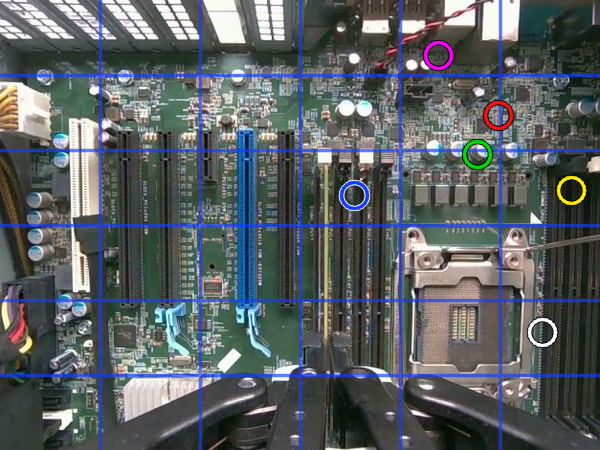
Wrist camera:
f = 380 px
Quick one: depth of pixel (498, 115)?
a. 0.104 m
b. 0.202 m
b. 0.202 m
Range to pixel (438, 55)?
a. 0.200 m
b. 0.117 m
a. 0.200 m
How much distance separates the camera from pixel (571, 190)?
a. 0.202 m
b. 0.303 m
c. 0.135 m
a. 0.202 m
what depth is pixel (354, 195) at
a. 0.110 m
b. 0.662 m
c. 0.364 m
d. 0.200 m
d. 0.200 m
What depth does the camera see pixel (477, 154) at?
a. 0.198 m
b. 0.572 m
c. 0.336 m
a. 0.198 m
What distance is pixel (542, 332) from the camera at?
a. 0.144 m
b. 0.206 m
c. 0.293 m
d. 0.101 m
b. 0.206 m
